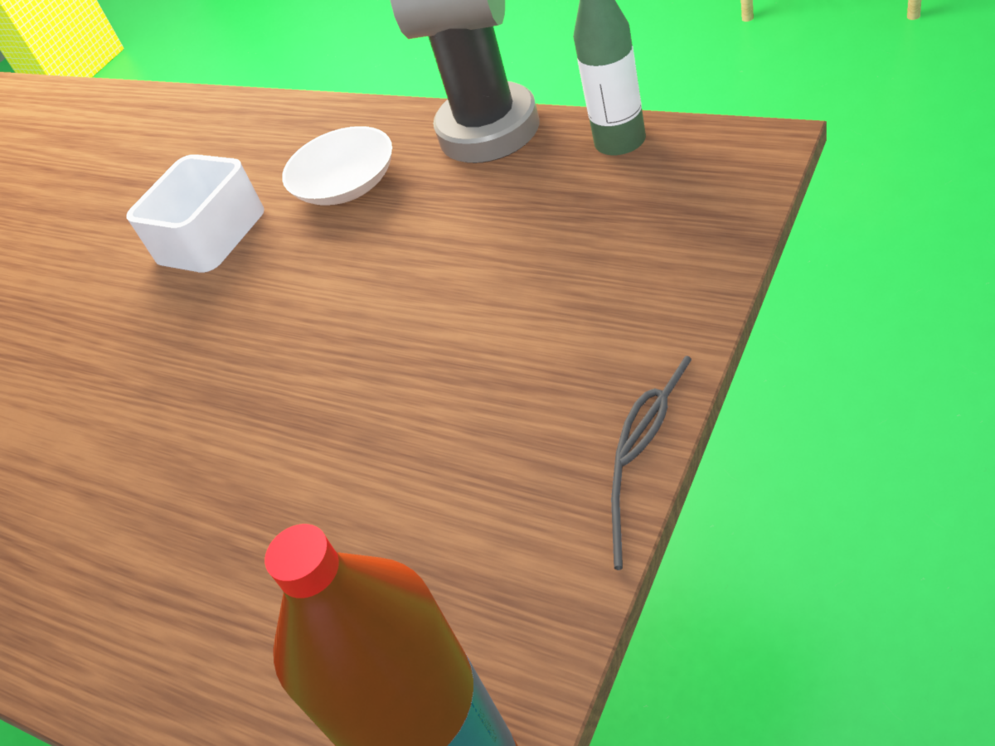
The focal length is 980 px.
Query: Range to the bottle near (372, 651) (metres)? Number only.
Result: 0.468
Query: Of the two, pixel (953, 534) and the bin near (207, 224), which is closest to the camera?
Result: bin near (207, 224)
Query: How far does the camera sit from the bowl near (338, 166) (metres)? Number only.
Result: 1.221
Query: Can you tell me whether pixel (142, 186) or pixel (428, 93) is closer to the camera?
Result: pixel (142, 186)
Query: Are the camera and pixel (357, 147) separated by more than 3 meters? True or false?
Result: false
